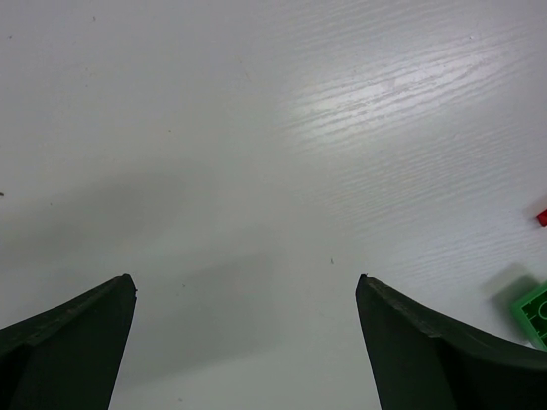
Prompt: Tell me the along-axis distance from the gripper's tips to the small green brick. (in inches)
Response: 1.7

Prompt: Where does the small green brick sit laterally compared with the fingertips in inches? Positive means left.
Response: -7.7

